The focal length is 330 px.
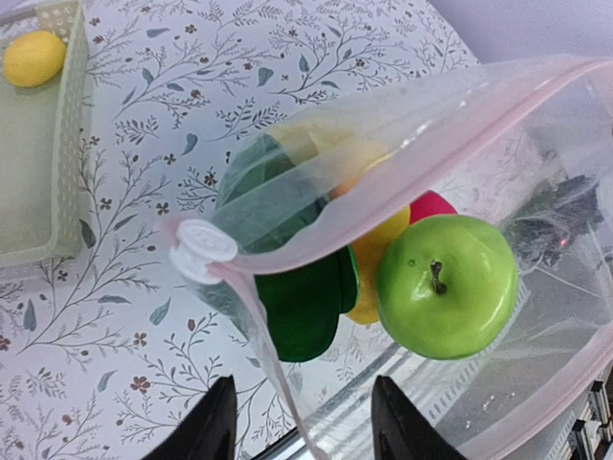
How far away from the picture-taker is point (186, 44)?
1.170ft

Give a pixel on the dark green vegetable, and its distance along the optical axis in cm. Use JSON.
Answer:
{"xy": [292, 302], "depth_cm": 14.9}

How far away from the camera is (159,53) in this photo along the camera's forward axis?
1.126 feet

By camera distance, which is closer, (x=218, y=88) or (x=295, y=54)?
(x=218, y=88)

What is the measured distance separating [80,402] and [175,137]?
0.983ft

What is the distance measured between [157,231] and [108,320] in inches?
4.06

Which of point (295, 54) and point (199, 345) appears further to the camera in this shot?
point (295, 54)

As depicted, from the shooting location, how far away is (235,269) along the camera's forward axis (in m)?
0.08

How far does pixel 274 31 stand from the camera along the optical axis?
0.40 meters

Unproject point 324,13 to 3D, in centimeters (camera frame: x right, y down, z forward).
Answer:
(3.3, -33.0, 43.6)

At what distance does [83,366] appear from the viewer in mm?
252

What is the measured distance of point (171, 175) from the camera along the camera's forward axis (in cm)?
32.1

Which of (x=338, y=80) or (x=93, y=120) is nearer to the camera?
(x=93, y=120)

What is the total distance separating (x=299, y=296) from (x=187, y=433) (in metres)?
0.09

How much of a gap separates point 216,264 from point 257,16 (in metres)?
0.45

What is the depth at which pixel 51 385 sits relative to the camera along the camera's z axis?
23.5 cm

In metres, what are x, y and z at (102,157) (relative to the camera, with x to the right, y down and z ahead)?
(-0.216, -0.073, 0.300)

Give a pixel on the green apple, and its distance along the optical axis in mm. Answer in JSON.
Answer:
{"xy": [447, 286], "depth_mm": 140}

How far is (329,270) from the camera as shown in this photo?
0.15 metres
